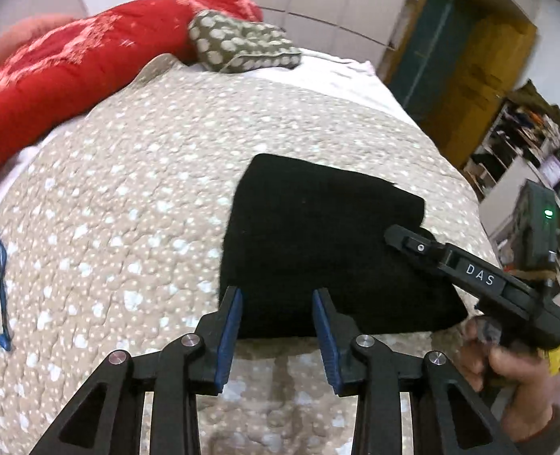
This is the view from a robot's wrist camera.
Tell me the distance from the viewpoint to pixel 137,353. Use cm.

It's 13.6 centimeters away.

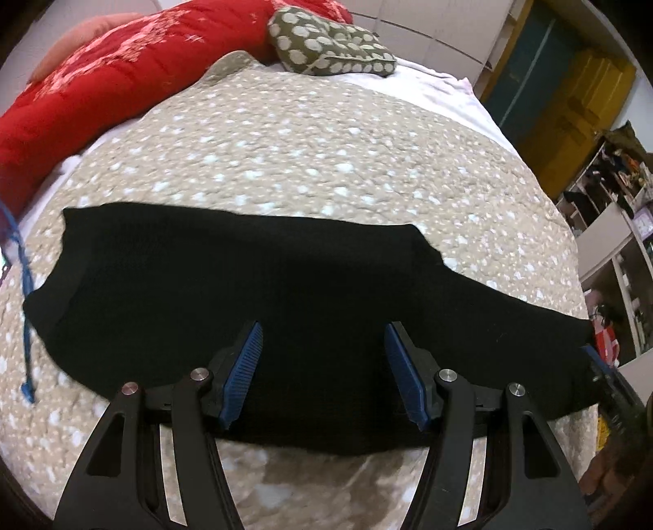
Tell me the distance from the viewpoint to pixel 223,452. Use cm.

It's 10.5 centimeters away.

